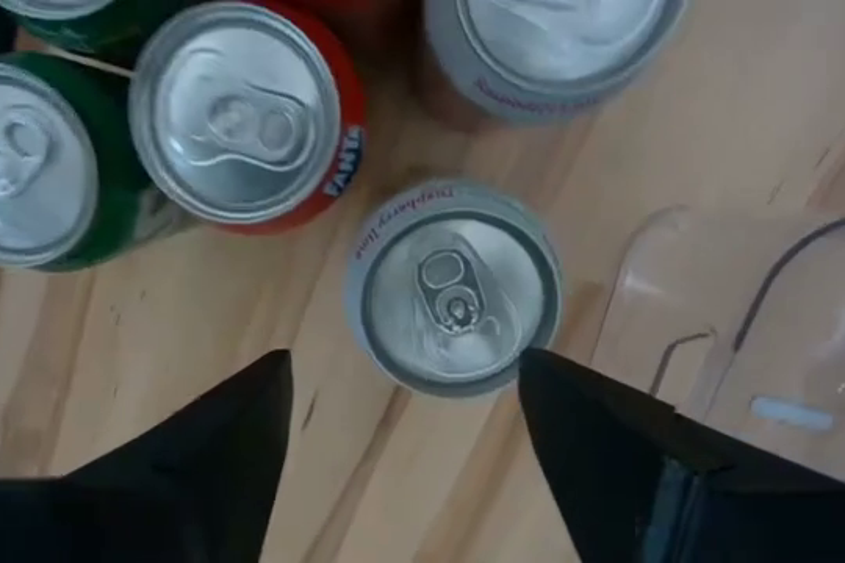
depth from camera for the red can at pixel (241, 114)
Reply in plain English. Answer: The red can at pixel (241, 114) sits about 0.13 meters away.
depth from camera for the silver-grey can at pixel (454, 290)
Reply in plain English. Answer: The silver-grey can at pixel (454, 290) sits about 0.14 meters away.
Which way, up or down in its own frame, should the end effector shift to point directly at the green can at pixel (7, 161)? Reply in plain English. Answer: In the gripper's frame, the vertical direction toward the green can at pixel (7, 161) is up.
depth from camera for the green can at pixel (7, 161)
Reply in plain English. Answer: The green can at pixel (7, 161) sits about 0.14 meters away.
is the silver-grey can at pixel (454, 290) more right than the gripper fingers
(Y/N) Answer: Y
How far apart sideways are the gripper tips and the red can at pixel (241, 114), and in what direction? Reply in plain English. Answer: From here, 0.04 meters left.
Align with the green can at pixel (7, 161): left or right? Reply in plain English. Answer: For the green can at pixel (7, 161), it's left.
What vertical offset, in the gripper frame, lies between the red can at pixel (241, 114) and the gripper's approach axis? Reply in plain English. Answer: Offset is 0.05 meters up.
